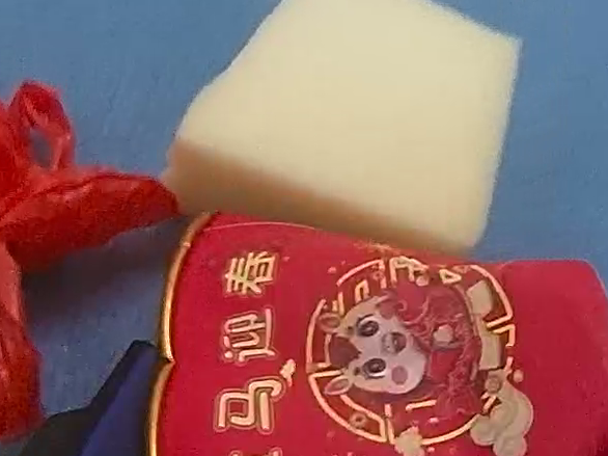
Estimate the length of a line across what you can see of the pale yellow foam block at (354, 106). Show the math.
Actual size ≈ 7.6 cm
Edges: (215, 79), (504, 136)
Apparent size = sqrt((504 - 215)^2 + (136 - 79)^2) = 295 px
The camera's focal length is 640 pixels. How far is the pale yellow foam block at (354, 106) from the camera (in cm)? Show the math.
Distance from the camera = focal length * actual size / apparent size = 640 * 7.6 / 295 = 16.5 cm
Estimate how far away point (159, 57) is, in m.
0.20
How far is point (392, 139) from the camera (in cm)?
15.4
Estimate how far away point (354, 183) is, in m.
0.14
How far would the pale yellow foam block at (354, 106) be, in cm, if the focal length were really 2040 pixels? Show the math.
Distance from the camera = focal length * actual size / apparent size = 2040 * 7.6 / 295 = 52.6 cm
